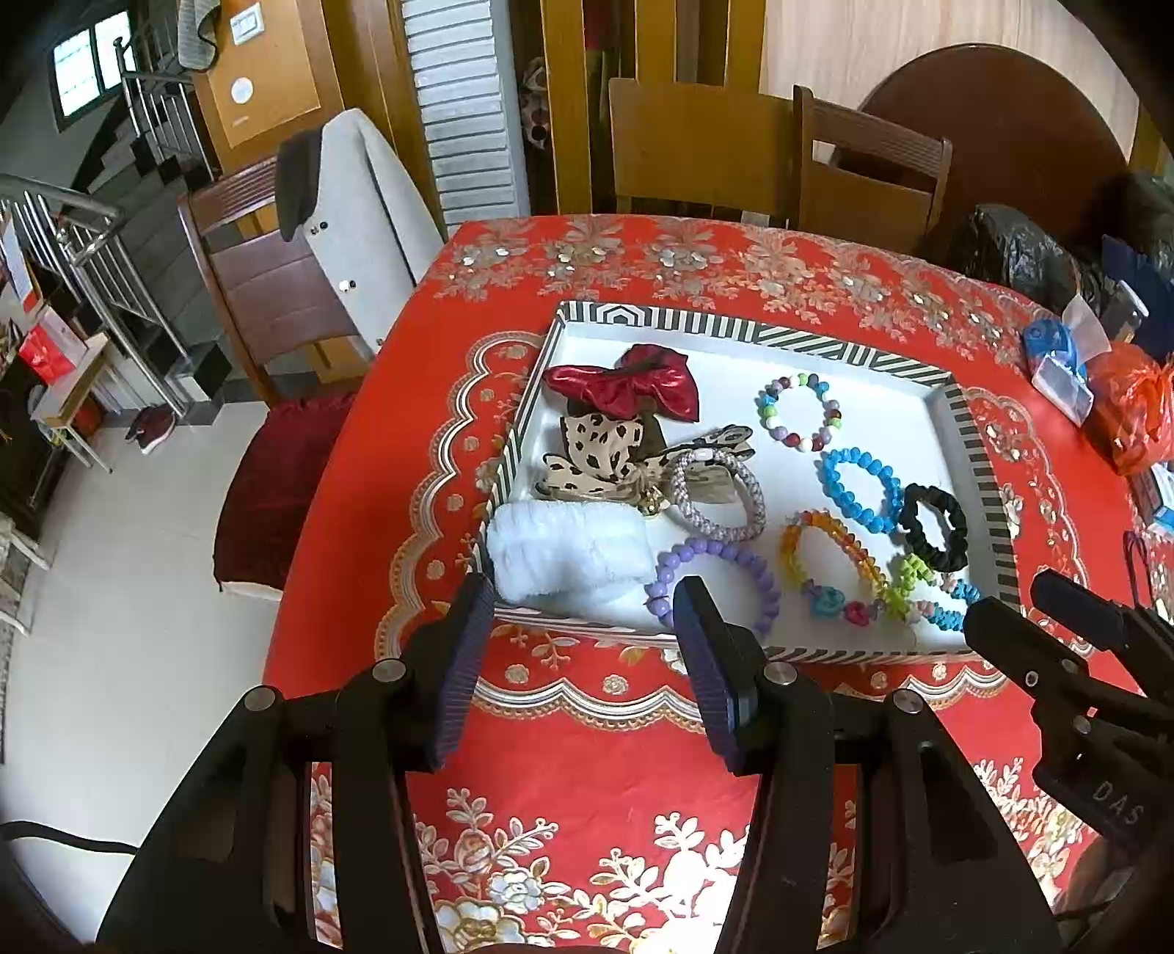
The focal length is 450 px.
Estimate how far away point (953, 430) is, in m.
0.266
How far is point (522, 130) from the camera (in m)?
0.844
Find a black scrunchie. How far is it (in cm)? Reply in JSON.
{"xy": [947, 561], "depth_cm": 21.2}
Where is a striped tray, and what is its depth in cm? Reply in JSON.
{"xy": [907, 412], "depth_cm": 29.3}
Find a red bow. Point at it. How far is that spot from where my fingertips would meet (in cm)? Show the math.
Where the fingertips would meet: pixel (580, 598), depth ≈ 13.1 cm
Red bow: pixel (654, 372), depth ≈ 28.0 cm
Ahead = object depth - fingertip depth = 28.0 - 13.1 = 14.9 cm
Right of the fingertips ≈ 4.6 cm
Down from the fingertips ≈ -10.3 cm
Distance = √(ahead² + right² + down²) = √(14.9² + 4.6² + (-10.3)²) = 18.7 cm
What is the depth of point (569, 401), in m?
0.282
